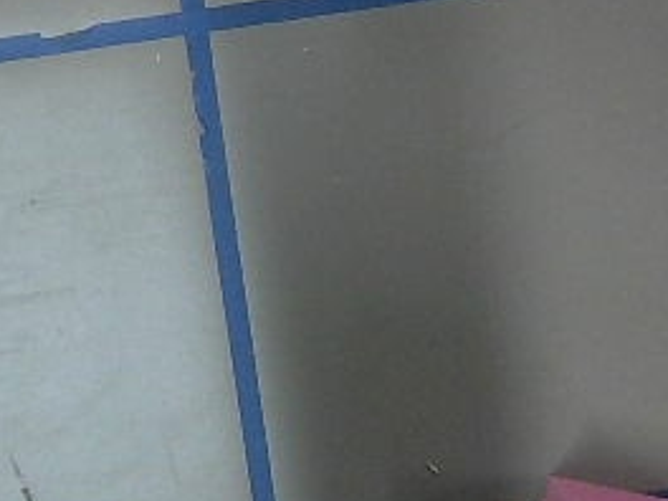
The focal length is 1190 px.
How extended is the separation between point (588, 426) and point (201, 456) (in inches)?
6.62

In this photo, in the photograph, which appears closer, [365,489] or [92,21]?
[92,21]

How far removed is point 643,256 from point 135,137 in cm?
22.0

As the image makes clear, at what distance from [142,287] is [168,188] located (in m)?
0.04

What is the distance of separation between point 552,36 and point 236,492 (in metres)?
0.23

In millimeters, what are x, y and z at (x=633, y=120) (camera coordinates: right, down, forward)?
(124, -54, 501)

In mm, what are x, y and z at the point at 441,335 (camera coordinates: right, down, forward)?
(45, 36, 513)

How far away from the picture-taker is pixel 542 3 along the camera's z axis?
487 mm

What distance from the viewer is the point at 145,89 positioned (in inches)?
18.82

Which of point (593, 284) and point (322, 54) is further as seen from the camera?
point (593, 284)

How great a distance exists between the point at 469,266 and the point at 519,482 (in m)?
0.10

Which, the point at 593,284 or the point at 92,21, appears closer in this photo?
the point at 92,21

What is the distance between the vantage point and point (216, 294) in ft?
1.64

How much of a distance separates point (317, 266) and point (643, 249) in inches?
5.45

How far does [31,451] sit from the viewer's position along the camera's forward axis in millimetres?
506

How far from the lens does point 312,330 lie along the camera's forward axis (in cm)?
50.7

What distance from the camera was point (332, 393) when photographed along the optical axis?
0.51 metres

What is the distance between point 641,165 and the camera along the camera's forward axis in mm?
505

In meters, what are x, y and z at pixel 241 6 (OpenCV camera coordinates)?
(-0.037, -0.099, 0.475)

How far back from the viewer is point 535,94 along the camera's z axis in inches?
19.47

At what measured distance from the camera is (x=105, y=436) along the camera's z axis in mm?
508
